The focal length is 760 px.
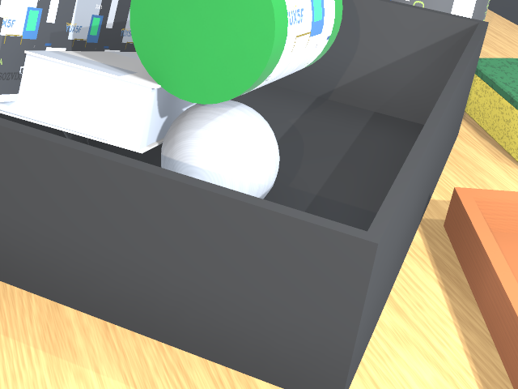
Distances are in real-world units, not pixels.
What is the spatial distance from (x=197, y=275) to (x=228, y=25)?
10.7cm

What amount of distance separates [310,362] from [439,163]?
0.538 ft

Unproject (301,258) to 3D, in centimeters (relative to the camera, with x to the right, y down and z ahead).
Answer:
(1.4, 2.1, 25.5)

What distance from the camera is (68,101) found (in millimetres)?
339

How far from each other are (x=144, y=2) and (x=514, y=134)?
0.251 m

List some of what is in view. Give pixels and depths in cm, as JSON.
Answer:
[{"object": "ball", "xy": [223, 147], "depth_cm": 33.9}]

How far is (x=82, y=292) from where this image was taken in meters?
0.304

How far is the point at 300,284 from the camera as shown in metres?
0.260

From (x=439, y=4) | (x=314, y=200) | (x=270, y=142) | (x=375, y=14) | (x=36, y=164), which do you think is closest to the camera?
(x=36, y=164)

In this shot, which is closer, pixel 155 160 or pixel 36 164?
pixel 36 164

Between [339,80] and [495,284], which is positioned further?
[339,80]

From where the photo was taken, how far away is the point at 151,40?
0.330m

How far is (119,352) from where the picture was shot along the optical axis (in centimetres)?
29.3

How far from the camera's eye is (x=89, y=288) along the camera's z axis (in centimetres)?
30.2

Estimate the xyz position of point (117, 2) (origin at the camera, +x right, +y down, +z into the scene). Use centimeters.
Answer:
(-7.3, -9.9, 39.2)

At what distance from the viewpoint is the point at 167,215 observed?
0.882ft

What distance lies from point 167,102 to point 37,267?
0.101 m

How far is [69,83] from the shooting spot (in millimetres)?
337
